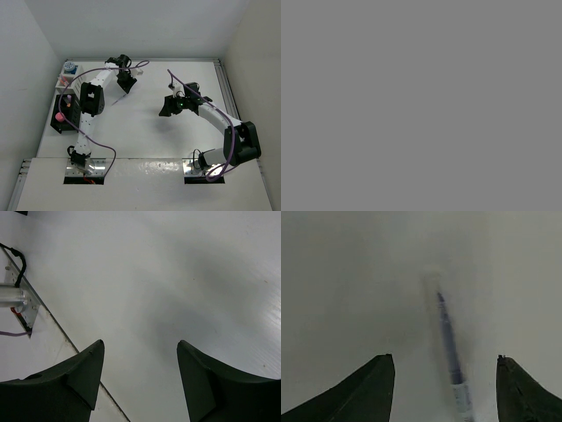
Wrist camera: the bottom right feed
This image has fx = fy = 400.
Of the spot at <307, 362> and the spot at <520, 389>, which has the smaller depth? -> the spot at <520, 389>
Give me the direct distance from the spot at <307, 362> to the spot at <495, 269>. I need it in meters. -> 0.095 m
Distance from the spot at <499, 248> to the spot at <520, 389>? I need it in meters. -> 0.075 m
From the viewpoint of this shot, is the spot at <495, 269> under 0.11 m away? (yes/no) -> no
